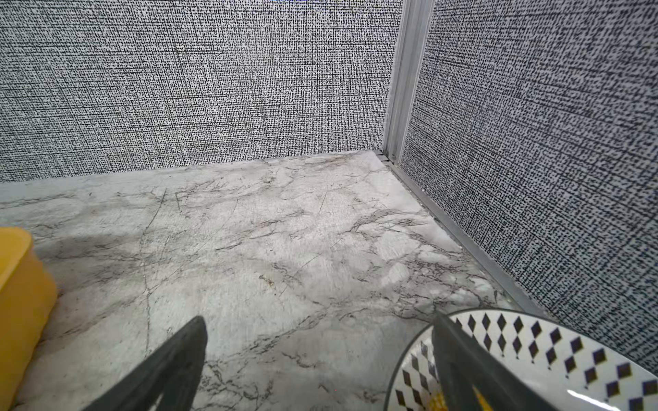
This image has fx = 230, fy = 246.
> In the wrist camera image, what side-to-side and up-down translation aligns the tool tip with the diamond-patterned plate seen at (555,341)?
17.3 cm to the right / 7.7 cm down
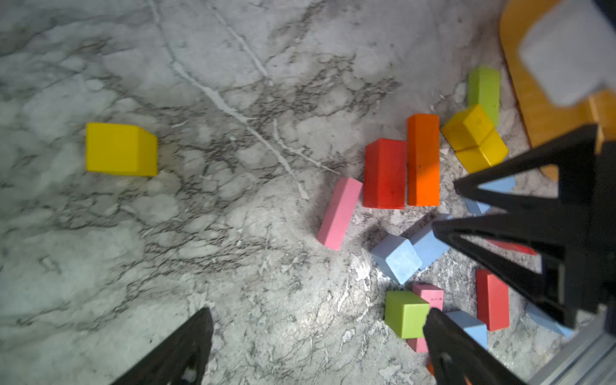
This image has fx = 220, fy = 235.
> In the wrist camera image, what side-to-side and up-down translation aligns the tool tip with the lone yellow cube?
12.8 cm to the left / 4.9 cm up
